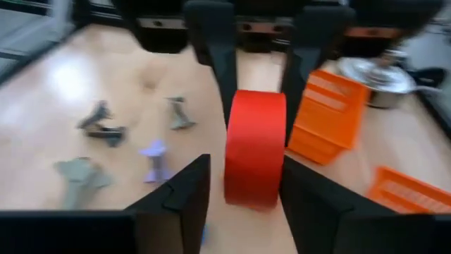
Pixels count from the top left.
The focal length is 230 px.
If the gripper's fingertips are the origin and the axes are the camera's (x right, y down, z forward), what are the red tape roll's coordinates in m? (0.002, -0.017, -0.016)
